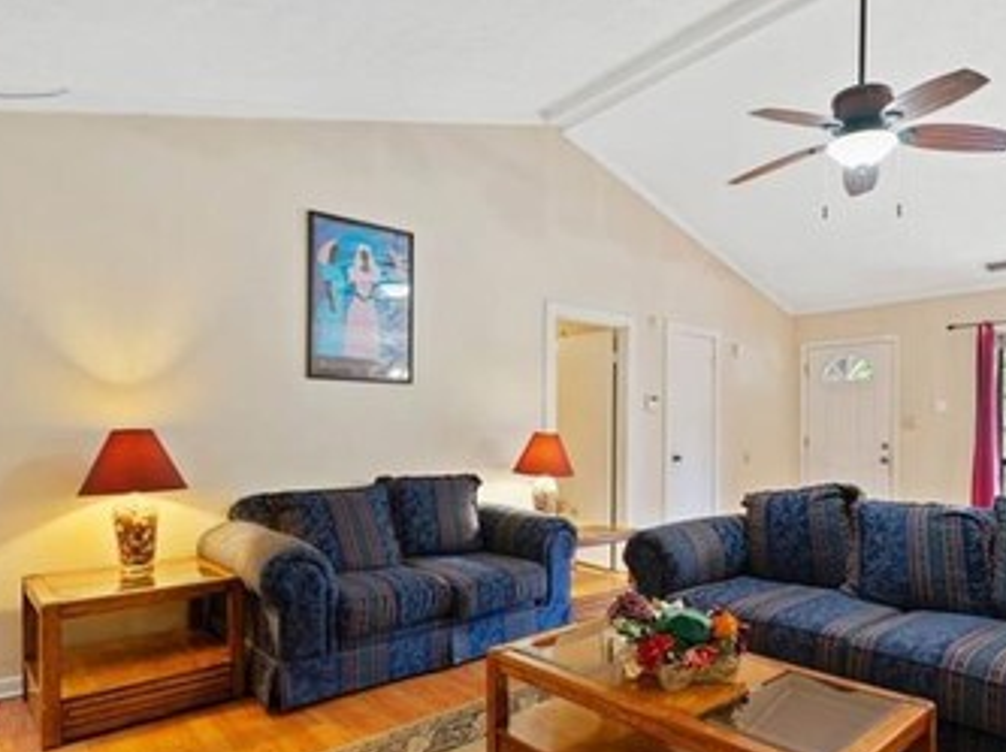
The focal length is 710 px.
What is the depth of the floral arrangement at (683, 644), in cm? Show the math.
Opposite edges: (607, 626), (740, 658)
Real span ≈ 37.5 cm
Span in pixels = √((740 − 607)² + (658 − 626)²) = 137 px
Depth = focal length × real span / span in pixels = 710 × 37.5 / 137 = 194.3 cm
